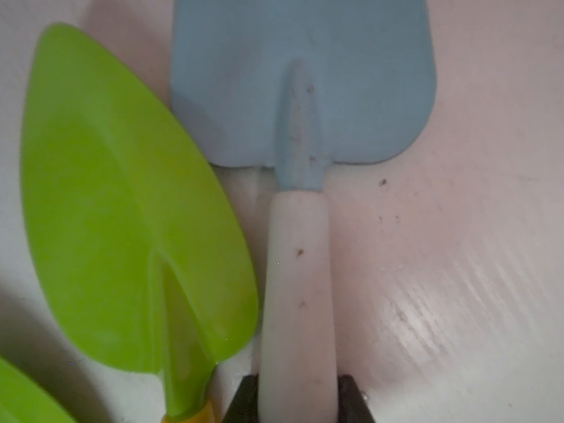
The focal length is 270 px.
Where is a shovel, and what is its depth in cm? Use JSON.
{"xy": [141, 254], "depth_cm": 8.6}
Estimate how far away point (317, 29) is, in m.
0.078
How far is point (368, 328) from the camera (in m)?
0.097
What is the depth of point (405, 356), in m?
0.098
